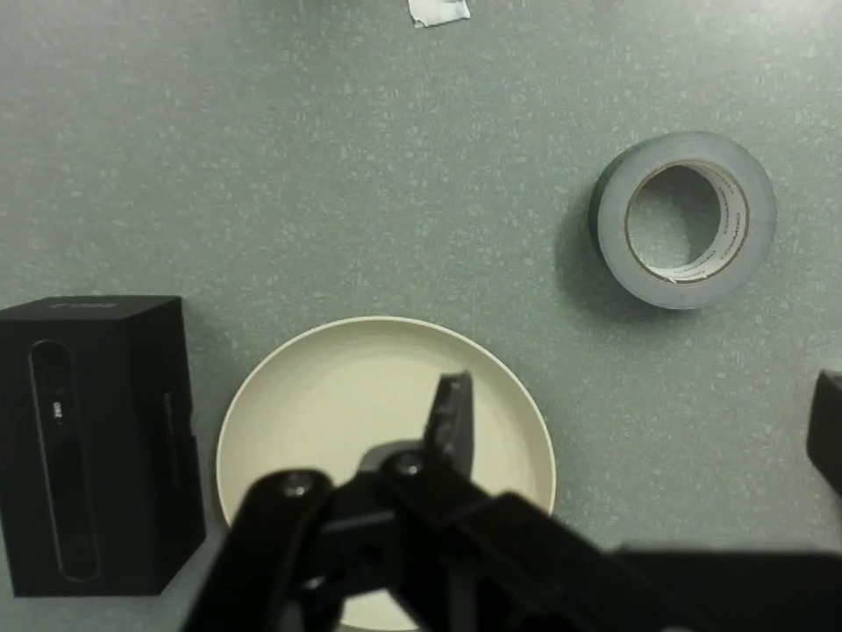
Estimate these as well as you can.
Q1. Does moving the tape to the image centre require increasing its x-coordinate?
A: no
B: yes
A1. A: no

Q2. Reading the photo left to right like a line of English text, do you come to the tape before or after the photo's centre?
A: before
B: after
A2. B: after

